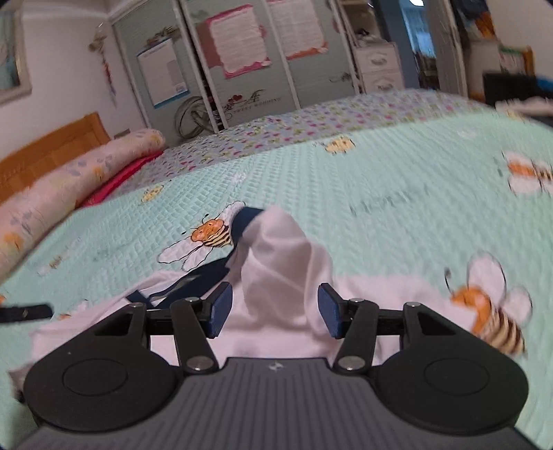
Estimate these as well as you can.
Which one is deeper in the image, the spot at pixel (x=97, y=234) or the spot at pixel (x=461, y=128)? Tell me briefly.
Probably the spot at pixel (x=97, y=234).
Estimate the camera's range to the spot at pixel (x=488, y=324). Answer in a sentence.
I'd estimate 148 mm.
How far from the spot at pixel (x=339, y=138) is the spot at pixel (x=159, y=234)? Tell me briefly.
Approximately 507 mm.
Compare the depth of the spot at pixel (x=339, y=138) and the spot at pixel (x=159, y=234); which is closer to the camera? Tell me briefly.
The spot at pixel (x=159, y=234), it seems.
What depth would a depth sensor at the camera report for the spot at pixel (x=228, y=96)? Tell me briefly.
Maybe 2097 mm.
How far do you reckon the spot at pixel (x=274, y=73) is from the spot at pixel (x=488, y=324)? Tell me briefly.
Estimated: 2306 mm.
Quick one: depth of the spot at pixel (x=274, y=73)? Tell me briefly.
Somewhere near 1956 mm.
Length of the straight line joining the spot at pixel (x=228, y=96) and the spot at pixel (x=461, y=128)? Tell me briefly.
Estimated: 2060 mm.
